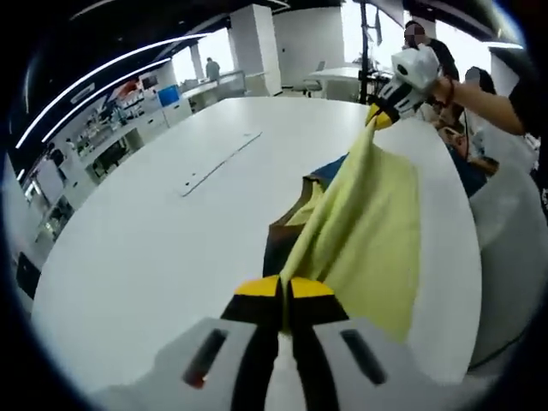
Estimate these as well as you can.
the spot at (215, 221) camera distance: 28.2 cm
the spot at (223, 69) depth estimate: 401.9 cm
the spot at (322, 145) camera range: 41.5 cm
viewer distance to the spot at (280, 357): 13.6 cm
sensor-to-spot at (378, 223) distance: 23.0 cm
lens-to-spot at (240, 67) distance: 342.9 cm
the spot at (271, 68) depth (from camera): 341.1 cm
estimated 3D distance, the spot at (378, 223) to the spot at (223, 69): 573.9 cm
